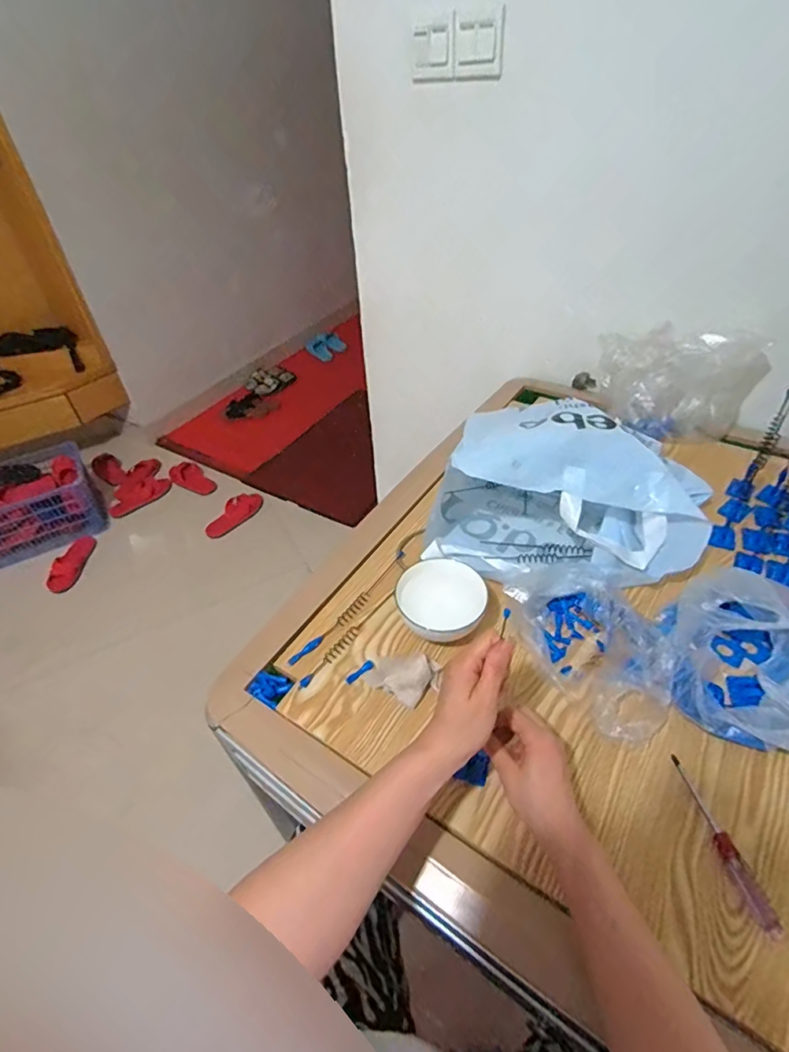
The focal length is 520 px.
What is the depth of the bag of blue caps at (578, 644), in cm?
60.1
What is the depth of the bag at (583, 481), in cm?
72.0
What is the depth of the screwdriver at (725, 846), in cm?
47.2
